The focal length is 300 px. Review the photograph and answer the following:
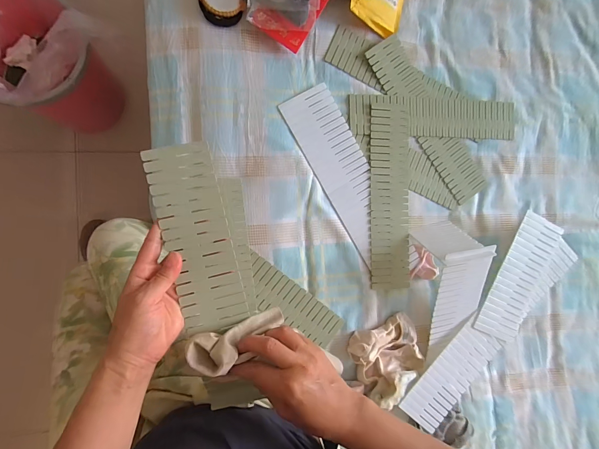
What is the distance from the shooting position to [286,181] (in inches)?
19.39

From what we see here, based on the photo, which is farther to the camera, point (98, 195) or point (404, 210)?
point (98, 195)

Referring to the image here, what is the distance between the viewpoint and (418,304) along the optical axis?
0.552 meters

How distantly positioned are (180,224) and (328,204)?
0.842 ft

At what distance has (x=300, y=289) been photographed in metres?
0.500

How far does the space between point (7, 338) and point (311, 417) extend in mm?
1053

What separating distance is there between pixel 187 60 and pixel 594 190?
2.603 ft

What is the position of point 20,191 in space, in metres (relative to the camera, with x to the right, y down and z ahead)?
(-0.889, -0.105, 0.967)

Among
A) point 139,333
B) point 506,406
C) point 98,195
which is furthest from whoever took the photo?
point 98,195

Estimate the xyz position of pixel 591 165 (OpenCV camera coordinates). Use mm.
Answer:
(571, -116, 593)

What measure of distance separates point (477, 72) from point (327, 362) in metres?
0.564

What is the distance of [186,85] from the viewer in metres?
0.474

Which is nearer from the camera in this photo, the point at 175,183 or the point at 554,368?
the point at 175,183

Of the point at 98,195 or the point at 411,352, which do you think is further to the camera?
the point at 98,195

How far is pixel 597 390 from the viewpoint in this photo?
0.609 m

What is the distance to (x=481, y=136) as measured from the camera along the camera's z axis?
55.2 centimetres

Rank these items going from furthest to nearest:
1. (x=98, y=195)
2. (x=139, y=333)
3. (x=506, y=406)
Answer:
(x=98, y=195)
(x=506, y=406)
(x=139, y=333)

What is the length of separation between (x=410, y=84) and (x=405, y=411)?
1.858ft

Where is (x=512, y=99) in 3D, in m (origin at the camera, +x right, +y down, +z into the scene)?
(0.391, -0.230, 0.557)

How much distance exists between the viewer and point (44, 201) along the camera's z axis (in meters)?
1.041

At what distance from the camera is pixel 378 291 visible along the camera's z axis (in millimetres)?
530

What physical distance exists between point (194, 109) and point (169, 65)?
0.079m

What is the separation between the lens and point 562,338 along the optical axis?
1.971 ft
